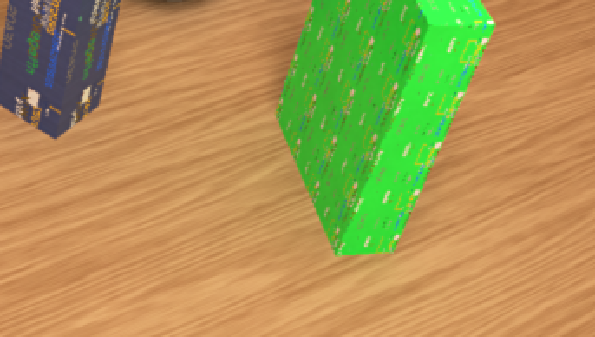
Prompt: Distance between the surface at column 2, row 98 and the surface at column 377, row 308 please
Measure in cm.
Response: 38.9 cm.

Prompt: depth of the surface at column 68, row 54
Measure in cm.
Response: 112.3 cm.

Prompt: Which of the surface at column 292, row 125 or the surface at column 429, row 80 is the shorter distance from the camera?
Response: The surface at column 429, row 80.

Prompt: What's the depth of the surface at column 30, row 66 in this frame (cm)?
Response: 115.5 cm.

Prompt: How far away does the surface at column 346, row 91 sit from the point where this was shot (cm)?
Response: 114.1 cm.

